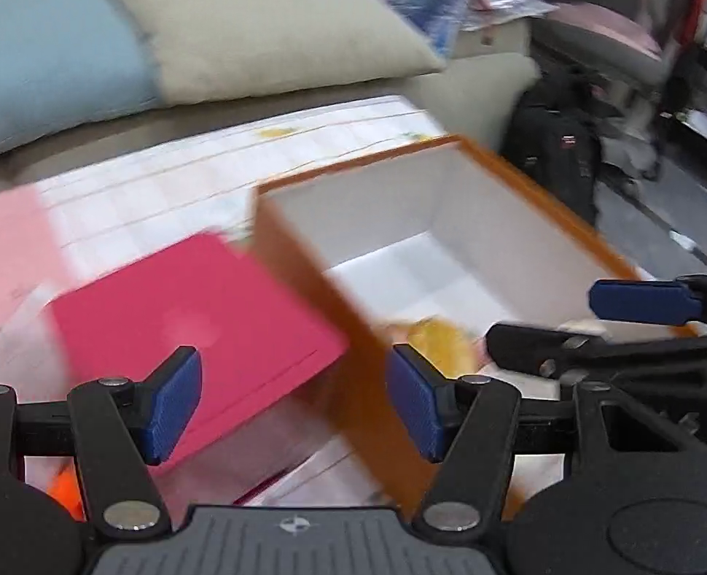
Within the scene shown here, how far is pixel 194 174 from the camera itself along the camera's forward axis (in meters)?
0.521

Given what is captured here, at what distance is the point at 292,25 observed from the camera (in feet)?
2.063

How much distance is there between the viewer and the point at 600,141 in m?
1.024

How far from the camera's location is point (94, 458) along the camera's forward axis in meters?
0.072

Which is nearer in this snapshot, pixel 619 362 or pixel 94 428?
pixel 94 428

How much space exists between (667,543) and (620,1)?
6.844 feet

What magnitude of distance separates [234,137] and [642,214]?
127.6 centimetres

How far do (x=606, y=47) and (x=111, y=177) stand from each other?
1335 millimetres

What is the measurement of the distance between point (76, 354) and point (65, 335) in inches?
0.56

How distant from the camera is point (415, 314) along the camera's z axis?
45.2 centimetres

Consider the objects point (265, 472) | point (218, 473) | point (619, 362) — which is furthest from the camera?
point (265, 472)

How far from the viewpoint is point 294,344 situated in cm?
26.5

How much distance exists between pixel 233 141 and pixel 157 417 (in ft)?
1.696

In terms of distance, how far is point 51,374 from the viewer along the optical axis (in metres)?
0.298

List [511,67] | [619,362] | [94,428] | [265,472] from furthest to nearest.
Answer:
[511,67] > [265,472] > [619,362] > [94,428]

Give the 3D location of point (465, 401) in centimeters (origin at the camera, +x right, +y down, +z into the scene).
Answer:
(2.2, 2.3, 10.5)

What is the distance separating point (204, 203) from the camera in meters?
0.501

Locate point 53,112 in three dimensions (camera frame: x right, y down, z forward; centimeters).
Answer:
(-32.1, -18.3, 49.6)

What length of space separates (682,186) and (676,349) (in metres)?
1.826

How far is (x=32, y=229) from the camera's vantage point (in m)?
0.431

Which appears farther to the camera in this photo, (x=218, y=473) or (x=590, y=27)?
(x=590, y=27)

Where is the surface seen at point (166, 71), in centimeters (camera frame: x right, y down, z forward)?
(-20.9, -24.2, 55.0)

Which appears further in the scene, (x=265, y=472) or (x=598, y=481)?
(x=265, y=472)
